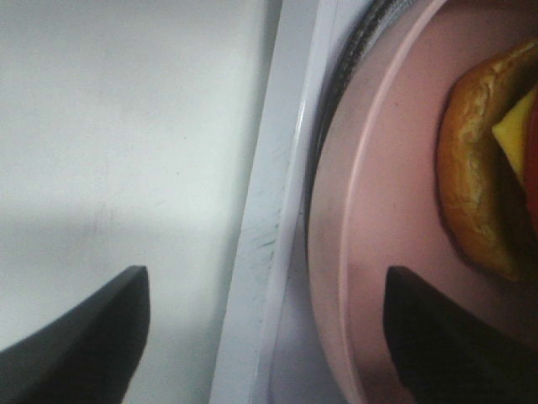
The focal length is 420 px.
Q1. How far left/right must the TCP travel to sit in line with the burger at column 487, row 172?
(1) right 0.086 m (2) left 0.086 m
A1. 1

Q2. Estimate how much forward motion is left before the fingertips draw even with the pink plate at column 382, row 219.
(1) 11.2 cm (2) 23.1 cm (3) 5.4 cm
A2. 3

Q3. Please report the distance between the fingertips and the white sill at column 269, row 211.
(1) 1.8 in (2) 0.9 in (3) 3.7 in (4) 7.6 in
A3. 1

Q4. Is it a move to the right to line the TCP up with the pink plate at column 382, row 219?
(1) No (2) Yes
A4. 2

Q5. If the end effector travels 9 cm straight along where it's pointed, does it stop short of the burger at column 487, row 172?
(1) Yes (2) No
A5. 2

